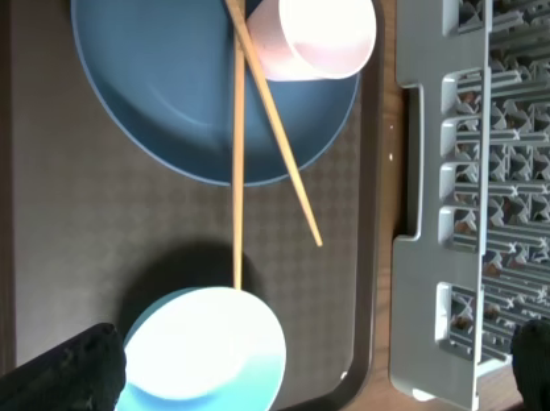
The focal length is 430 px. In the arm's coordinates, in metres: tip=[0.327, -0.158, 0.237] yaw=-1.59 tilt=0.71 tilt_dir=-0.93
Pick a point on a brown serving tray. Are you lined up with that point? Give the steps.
Brown serving tray: at (108, 229)
Spot straight below the gripper: (115, 227)
Error right in the picture ≈ -0.004 m
Error up in the picture ≈ -0.002 m
Picture right, in the arm's axes = (cos(yaw), sin(yaw)) = (cos(-1.59), sin(-1.59)) = (-0.019, -1.000)
Picture up, in the arm's axes = (-sin(yaw), cos(yaw)) = (1.000, -0.019)
Move = error right × picture right + error up × picture up = -0.004 × (-0.019, -1.000) + (-0.002) × (1.000, -0.019) = (-0.002, 0.004) m
Target = tip + move = (0.327, -0.158) + (-0.002, 0.004) = (0.325, -0.154) m
Distance to move = √((-0.002)² + 0.004²) = 0.004 m
Lined up (within 0.02 m)? 0.004 < 0.02, so yes
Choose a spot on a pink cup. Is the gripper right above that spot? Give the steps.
Pink cup: at (314, 20)
Spot straight below the gripper: (115, 227)
Error right in the picture ≈ 0.112 m
Error up in the picture ≈ 0.142 m
Picture right, in the arm's axes = (cos(yaw), sin(yaw)) = (cos(-1.59), sin(-1.59)) = (-0.019, -1.000)
Picture up, in the arm's axes = (-sin(yaw), cos(yaw)) = (1.000, -0.019)
Move = error right × picture right + error up × picture up = 0.112 × (-0.019, -1.000) + 0.142 × (1.000, -0.019) = (0.140, -0.115) m
Target = tip + move = (0.327, -0.158) + (0.140, -0.115) = (0.467, -0.273) m
Distance to move = √(0.140² + (-0.115)²) = 0.181 m
Lined up (within 0.02 m)? 0.181 ≥ 0.02, so no
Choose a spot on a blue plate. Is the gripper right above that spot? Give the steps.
Blue plate: at (152, 28)
Spot straight below the gripper: (115, 227)
Error right in the picture ≈ 0.023 m
Error up in the picture ≈ 0.138 m
Picture right, in the arm's axes = (cos(yaw), sin(yaw)) = (cos(-1.59), sin(-1.59)) = (-0.019, -1.000)
Picture up, in the arm's axes = (-sin(yaw), cos(yaw)) = (1.000, -0.019)
Move = error right × picture right + error up × picture up = 0.023 × (-0.019, -1.000) + 0.138 × (1.000, -0.019) = (0.138, -0.026) m
Target = tip + move = (0.327, -0.158) + (0.138, -0.026) = (0.465, -0.184) m
Distance to move = √(0.138² + (-0.026)²) = 0.140 m
Lined up (within 0.02 m)? 0.140 ≥ 0.02, so no
